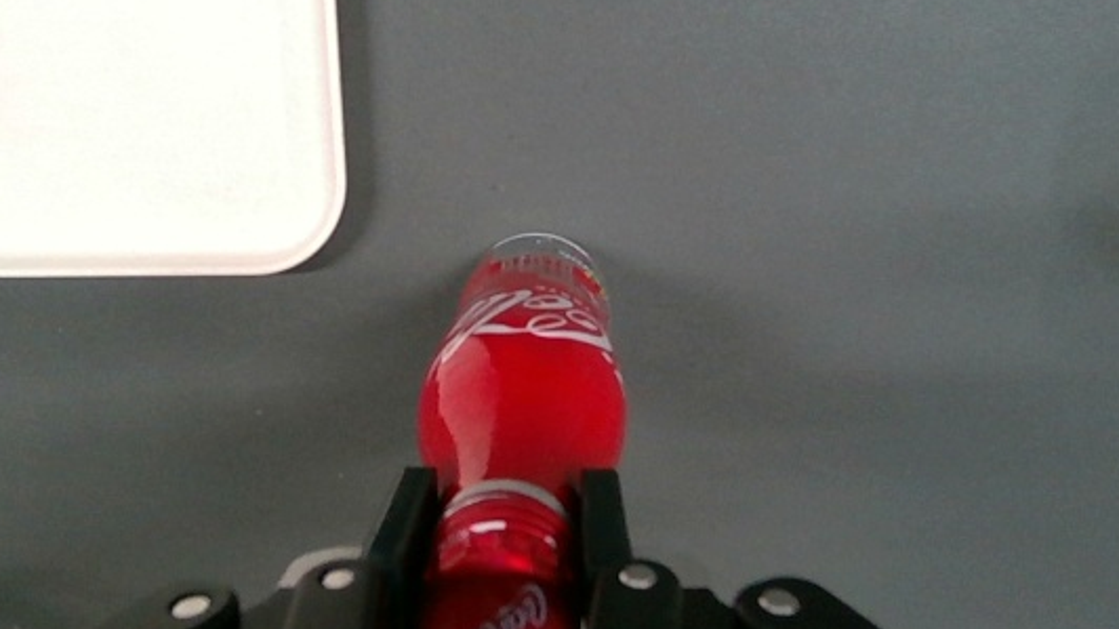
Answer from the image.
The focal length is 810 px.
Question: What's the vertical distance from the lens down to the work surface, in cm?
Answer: The lens's height over the work surface is 29.1cm.

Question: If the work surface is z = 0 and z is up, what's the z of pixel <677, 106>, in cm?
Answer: Pixel <677, 106> is 0.0cm above the work surface.

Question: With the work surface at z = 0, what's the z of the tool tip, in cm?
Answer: The fingertips are 14.9cm off the work surface.

